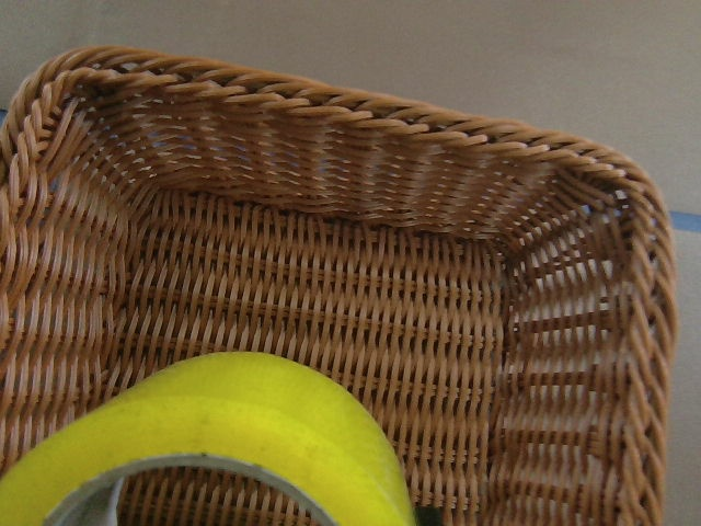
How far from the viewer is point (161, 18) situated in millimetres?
255

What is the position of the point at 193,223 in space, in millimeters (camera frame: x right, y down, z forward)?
(-70, -19, 227)

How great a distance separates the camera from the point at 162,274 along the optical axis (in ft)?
0.728

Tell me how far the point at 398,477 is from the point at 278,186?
128 millimetres

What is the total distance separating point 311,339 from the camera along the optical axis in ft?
0.737

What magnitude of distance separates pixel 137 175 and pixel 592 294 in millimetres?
194

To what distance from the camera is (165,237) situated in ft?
0.740

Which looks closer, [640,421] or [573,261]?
[640,421]

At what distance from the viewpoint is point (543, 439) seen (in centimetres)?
20.3

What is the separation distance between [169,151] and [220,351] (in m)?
0.086

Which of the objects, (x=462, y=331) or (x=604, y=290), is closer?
(x=604, y=290)

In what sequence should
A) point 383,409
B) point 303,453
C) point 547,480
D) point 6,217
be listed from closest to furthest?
point 303,453 < point 6,217 < point 547,480 < point 383,409

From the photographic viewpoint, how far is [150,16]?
10.02 inches

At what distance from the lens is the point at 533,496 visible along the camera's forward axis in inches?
7.84

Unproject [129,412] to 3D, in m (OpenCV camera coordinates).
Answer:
(-0.054, 0.036, 0.125)

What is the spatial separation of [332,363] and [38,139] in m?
0.141

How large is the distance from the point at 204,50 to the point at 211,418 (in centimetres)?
20.0

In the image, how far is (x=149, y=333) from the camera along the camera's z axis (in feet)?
0.719

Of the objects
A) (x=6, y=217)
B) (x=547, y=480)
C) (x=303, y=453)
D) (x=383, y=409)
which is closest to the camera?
(x=303, y=453)

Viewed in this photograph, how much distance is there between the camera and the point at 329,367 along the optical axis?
22.4cm

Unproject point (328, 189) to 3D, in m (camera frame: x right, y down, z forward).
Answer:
(-0.010, -0.033, 0.221)

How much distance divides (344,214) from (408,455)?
10.9cm

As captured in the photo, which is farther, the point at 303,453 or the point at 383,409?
the point at 383,409
